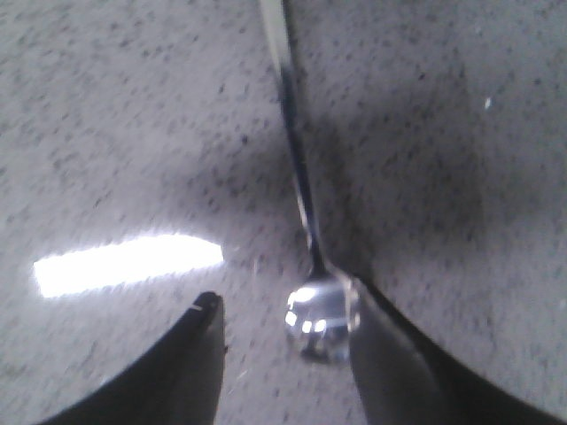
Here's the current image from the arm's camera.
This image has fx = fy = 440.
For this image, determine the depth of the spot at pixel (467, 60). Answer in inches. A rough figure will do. Around 7 in.
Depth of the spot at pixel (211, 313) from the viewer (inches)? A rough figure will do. It's 4 in away.
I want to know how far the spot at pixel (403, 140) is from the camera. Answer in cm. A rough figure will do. The spot at pixel (403, 140) sits about 17 cm away.
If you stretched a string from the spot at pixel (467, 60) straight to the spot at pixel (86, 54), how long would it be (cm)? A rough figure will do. The distance is about 14 cm.
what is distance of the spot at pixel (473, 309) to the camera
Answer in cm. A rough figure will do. Looks like 18 cm.
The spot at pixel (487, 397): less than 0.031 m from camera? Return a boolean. False
